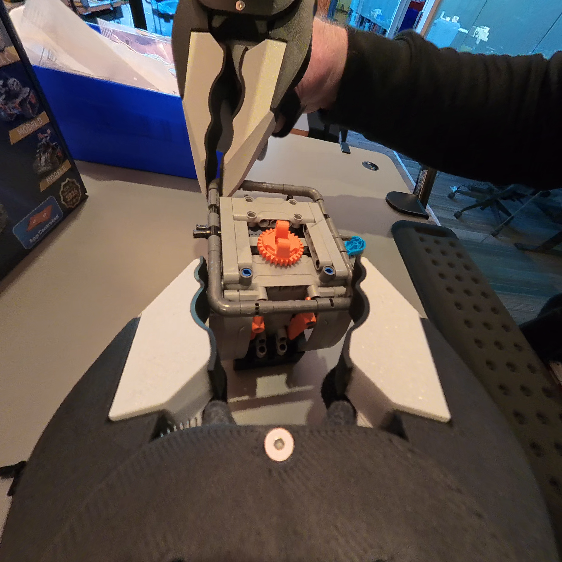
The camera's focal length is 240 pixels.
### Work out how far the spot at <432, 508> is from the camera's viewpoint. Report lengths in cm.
Looks like 4.1 cm.

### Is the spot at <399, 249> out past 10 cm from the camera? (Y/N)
Y.

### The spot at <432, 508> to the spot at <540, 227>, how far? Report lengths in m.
Looks like 3.847 m.

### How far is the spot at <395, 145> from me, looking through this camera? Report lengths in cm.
I'd estimate 28.5 cm.

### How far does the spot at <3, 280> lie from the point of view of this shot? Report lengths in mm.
201 mm or so.

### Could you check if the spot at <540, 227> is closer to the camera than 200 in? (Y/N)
Y.

